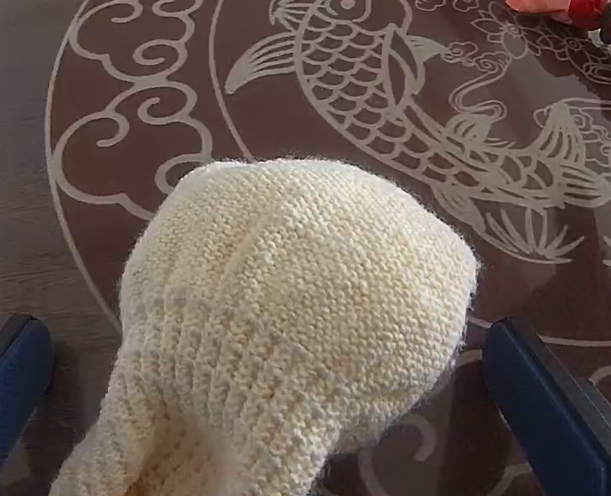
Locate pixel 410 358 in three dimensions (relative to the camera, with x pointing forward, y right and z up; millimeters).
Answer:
(77, 16, -17)

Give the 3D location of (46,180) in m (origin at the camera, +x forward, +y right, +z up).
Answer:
(0.135, -0.075, 0.018)

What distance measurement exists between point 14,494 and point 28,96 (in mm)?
124

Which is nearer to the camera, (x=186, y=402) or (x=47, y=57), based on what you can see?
(x=186, y=402)

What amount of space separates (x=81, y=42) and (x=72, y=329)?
107 mm

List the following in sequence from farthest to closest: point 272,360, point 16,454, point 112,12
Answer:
point 112,12
point 16,454
point 272,360

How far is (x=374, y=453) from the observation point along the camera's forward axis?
10.9 centimetres

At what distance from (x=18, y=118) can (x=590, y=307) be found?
18.3 cm

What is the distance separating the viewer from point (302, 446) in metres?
0.072

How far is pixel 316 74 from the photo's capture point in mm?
159

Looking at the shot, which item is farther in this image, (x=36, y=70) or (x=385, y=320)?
(x=36, y=70)

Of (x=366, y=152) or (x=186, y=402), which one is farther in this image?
(x=366, y=152)

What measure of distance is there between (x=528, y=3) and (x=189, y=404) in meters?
0.186

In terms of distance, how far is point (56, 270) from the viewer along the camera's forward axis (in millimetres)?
123

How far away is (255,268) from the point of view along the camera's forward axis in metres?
0.077

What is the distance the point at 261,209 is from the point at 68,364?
6.9cm

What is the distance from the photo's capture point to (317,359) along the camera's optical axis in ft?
0.244

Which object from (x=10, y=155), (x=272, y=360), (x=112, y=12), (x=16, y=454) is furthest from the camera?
(x=112, y=12)

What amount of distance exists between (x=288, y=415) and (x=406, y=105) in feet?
0.370

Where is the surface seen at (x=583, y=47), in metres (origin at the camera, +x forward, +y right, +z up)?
(0.178, 0.116, 0.077)

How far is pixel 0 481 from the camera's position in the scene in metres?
0.098

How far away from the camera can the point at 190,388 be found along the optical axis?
0.077 m

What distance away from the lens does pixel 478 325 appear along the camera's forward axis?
4.88 inches
